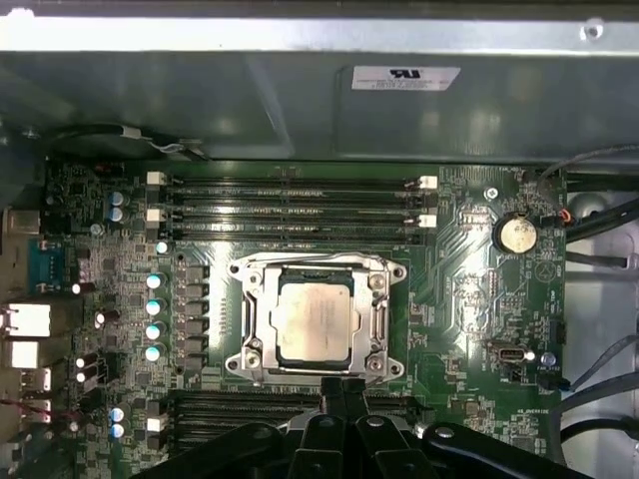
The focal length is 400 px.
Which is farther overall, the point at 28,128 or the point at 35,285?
the point at 35,285

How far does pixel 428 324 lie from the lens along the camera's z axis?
0.746 feet

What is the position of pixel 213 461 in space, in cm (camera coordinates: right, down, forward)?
(-2.5, 5.2, 9.4)

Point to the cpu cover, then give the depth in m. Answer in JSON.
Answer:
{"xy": [376, 320], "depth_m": 0.222}

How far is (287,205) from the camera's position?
0.744ft

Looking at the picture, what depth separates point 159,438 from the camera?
213 millimetres

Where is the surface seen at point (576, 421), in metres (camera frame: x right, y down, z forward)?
(0.157, 0.107, 0.236)

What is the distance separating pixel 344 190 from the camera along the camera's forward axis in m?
0.226

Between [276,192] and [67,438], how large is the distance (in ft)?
0.627

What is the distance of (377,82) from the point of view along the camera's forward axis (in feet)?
0.401

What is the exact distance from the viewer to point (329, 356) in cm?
22.1

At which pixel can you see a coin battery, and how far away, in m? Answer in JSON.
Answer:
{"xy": [515, 235], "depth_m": 0.220}

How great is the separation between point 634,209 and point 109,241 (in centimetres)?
30.9

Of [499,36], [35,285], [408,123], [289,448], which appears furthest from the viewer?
[35,285]

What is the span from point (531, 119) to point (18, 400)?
0.288 m

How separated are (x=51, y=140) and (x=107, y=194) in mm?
59

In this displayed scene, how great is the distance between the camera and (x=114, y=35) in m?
0.081

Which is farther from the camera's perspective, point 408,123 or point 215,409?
point 215,409

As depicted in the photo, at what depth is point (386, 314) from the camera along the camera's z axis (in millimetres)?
223
